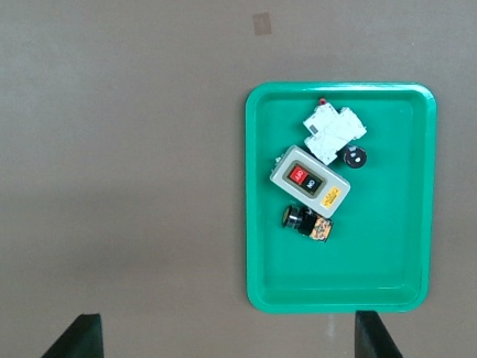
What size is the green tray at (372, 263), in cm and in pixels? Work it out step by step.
Real span: about 32.7 cm
Opposite edges: (340, 83), (340, 311)
Span in pixels = 311 - 83 = 228 px
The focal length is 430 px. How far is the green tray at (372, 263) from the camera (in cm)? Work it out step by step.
Depth = focal length * real span / span in pixels = 430 * 32.7 / 228 = 61.7 cm
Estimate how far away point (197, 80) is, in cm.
60.1
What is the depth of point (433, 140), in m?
0.594
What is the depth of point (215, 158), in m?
0.614
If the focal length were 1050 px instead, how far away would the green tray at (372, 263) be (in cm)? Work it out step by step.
Depth = focal length * real span / span in pixels = 1050 * 32.7 / 228 = 150.6 cm
